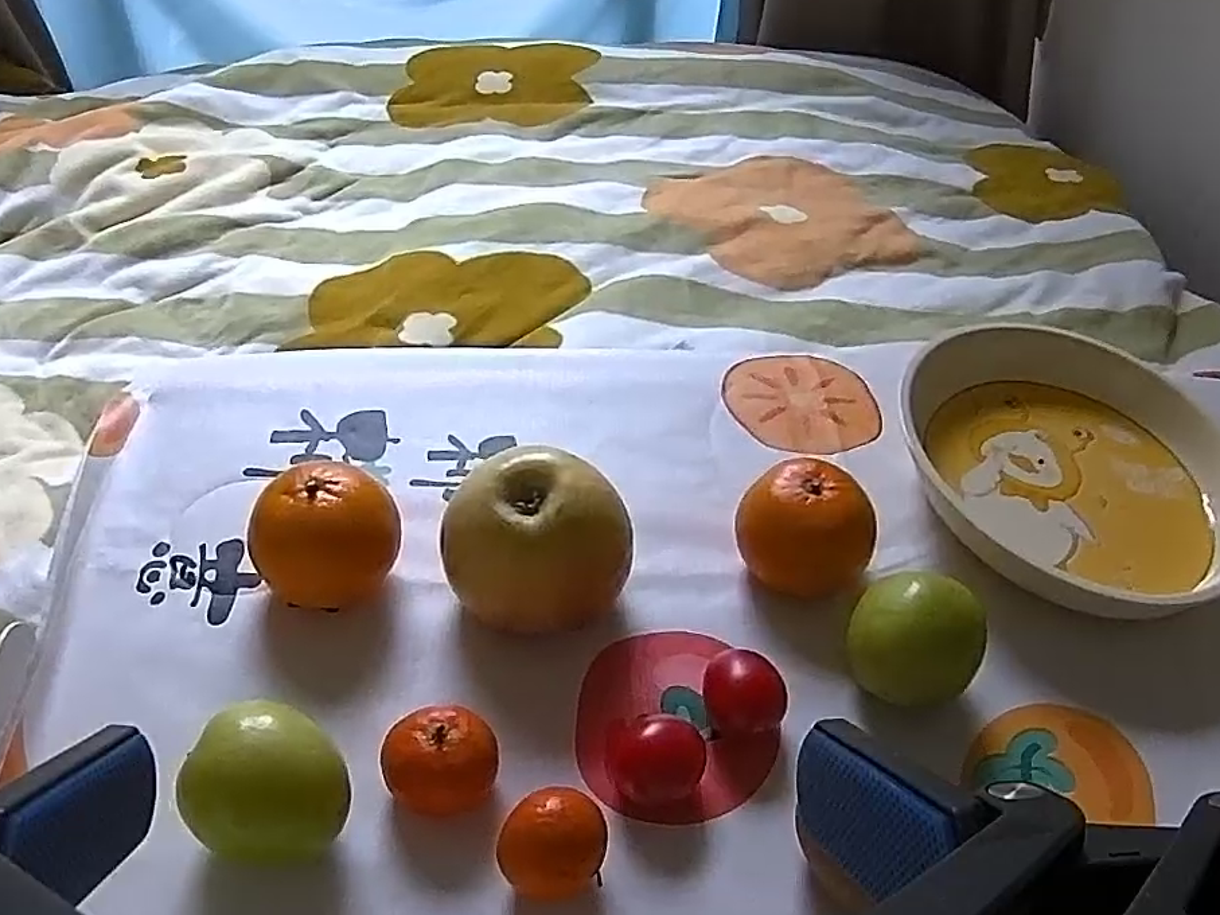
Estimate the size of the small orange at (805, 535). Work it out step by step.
Physical size: about 5.7 cm
Endpoints: (805, 458), (805, 596)
Apparent size = 596 - 458 = 138 px
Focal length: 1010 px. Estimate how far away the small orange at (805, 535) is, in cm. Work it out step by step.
Depth = focal length * physical size / apparent size = 1010 * 5.7 / 138 = 41.7 cm
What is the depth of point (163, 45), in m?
1.609
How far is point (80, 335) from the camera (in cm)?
93.0
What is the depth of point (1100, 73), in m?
1.209
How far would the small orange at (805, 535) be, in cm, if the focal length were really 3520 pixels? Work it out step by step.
Depth = focal length * physical size / apparent size = 3520 * 5.7 / 138 = 145.4 cm
